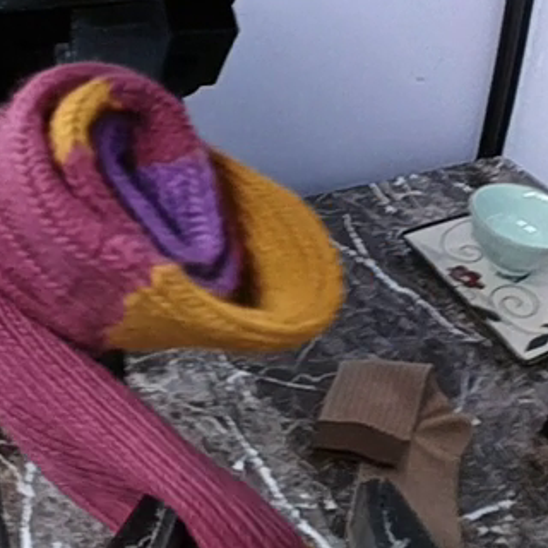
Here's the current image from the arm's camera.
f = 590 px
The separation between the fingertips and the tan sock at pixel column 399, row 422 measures 13.9 inches.
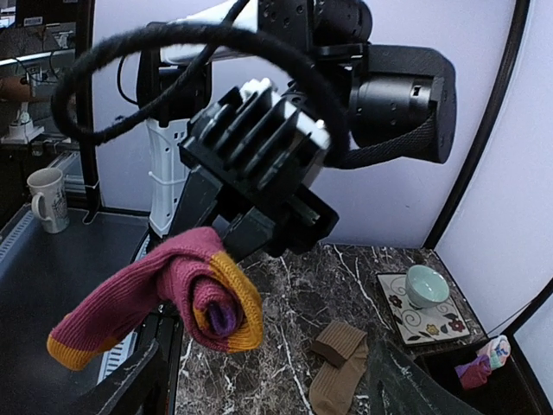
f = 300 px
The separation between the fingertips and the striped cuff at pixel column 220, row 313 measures 1.1 inches.
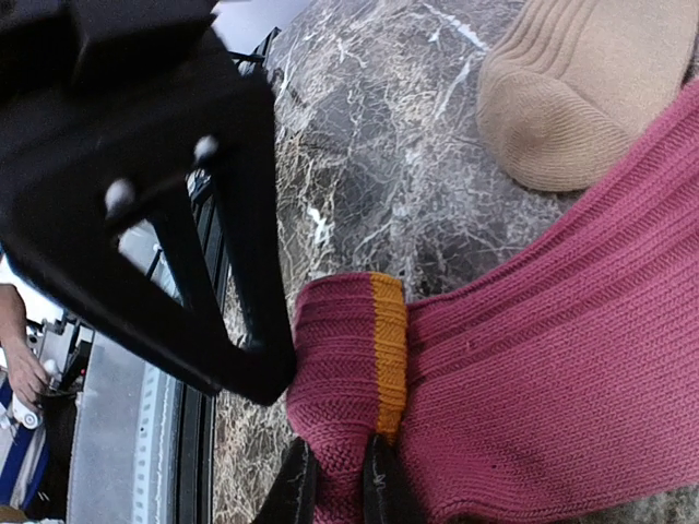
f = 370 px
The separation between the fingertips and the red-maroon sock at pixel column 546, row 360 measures 2.3 inches.
